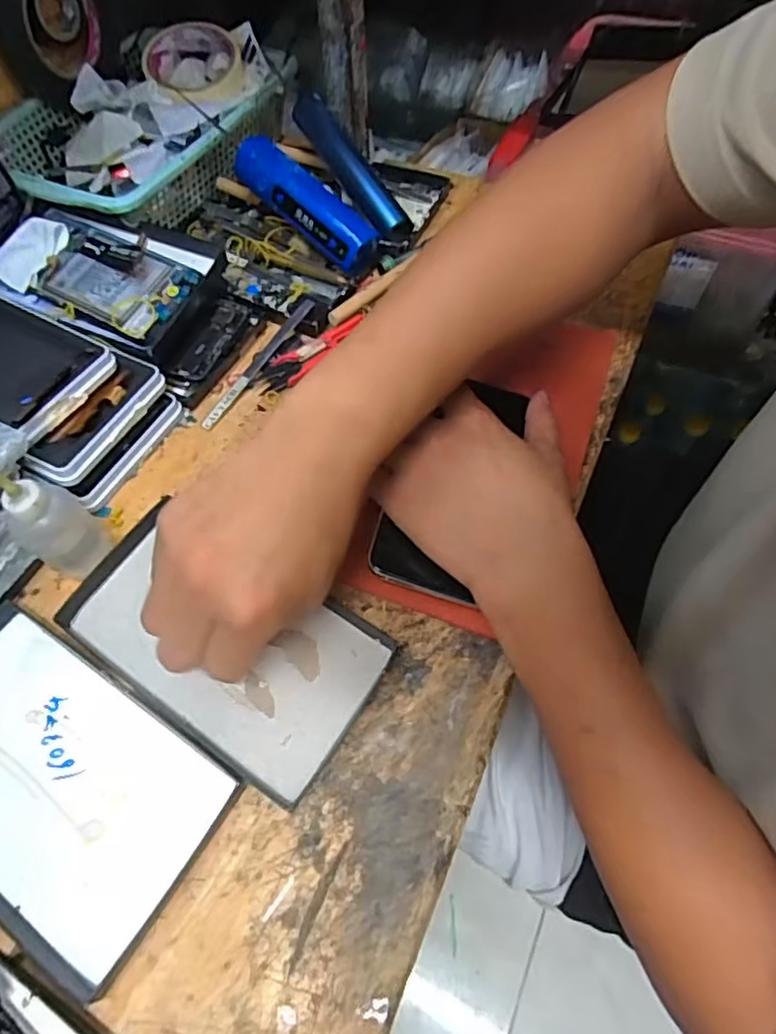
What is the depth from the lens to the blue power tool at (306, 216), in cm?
51.0
